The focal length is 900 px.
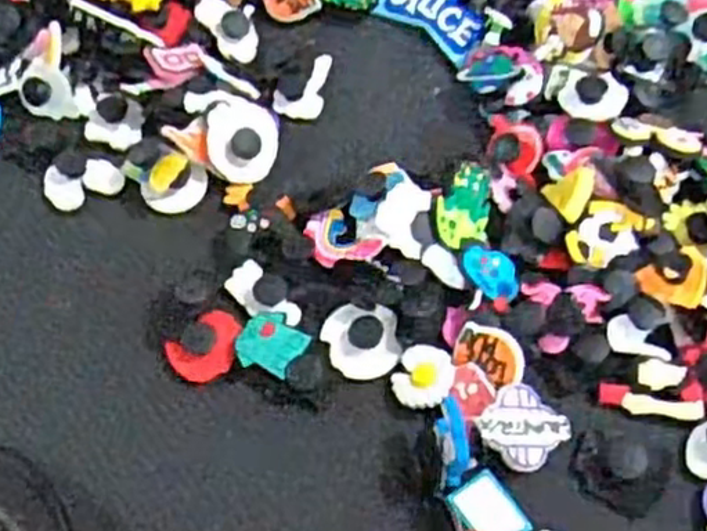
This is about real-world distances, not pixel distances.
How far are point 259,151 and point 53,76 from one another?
9.5 centimetres

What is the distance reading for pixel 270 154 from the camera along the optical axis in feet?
1.127

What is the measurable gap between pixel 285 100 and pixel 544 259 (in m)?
0.123

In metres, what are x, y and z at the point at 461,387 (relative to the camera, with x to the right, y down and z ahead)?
(0.034, 0.039, 0.286)

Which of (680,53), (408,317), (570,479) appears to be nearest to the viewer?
(570,479)

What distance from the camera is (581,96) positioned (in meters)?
0.334

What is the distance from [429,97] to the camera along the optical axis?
36.2 centimetres

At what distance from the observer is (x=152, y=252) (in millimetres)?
331

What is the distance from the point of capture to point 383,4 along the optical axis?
381mm

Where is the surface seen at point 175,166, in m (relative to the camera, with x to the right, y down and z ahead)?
(-0.066, -0.037, 0.331)

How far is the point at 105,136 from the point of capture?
35.5 centimetres

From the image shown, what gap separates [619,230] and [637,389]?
5.6 cm

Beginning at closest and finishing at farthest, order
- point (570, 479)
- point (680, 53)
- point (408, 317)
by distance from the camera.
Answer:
point (570, 479) → point (408, 317) → point (680, 53)

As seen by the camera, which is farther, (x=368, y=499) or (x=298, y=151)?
(x=298, y=151)

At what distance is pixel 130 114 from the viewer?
1.176ft

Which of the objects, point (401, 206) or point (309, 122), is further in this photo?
point (309, 122)

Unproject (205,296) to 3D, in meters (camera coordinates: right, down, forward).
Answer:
(-0.052, 0.011, 0.317)

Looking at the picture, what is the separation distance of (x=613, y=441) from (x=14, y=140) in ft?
0.835

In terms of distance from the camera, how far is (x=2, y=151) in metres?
0.359

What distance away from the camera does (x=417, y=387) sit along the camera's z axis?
28.9 centimetres

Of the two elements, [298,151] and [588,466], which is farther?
[298,151]

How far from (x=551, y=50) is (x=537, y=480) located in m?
0.162

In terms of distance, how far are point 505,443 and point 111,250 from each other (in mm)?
158
